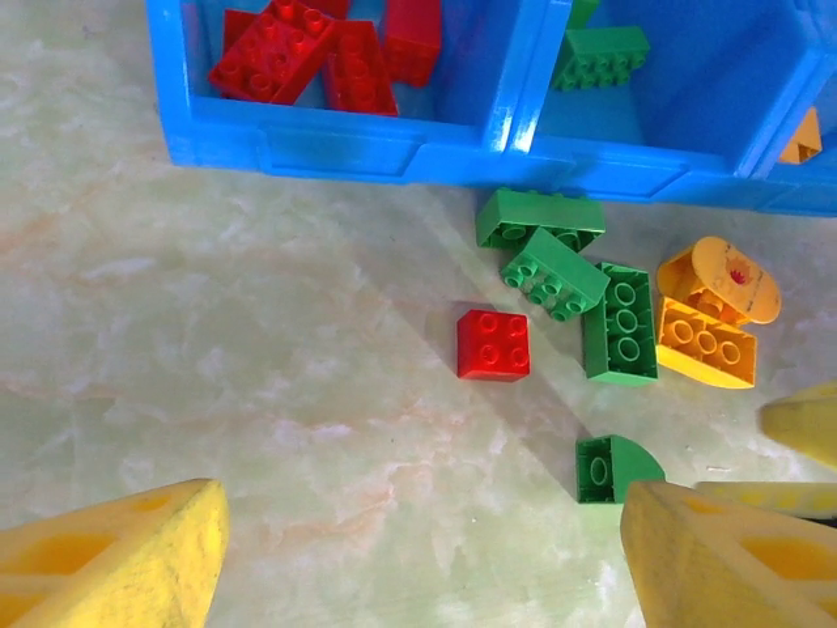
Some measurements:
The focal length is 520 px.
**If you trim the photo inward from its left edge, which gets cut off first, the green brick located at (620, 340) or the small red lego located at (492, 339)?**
The small red lego

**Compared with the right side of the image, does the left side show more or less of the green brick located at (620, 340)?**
Less

